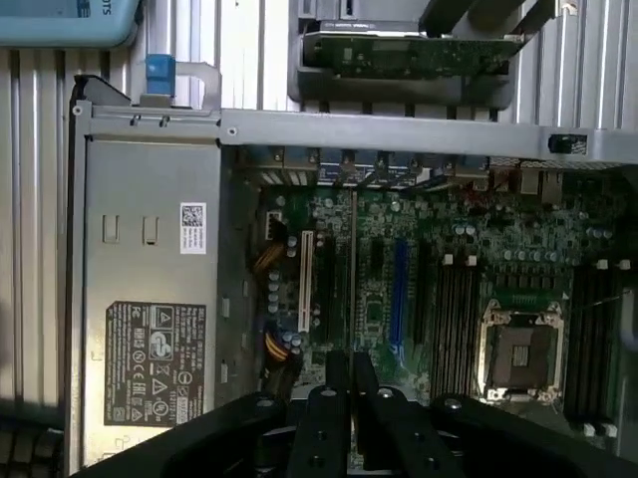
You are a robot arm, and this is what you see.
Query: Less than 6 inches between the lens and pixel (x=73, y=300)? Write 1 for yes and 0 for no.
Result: 0
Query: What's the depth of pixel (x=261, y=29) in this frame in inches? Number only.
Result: 14.0
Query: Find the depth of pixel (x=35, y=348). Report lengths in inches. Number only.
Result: 14.3
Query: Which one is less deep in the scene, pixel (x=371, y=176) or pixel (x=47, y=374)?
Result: pixel (x=371, y=176)
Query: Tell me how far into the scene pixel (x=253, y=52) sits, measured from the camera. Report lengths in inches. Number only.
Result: 14.0
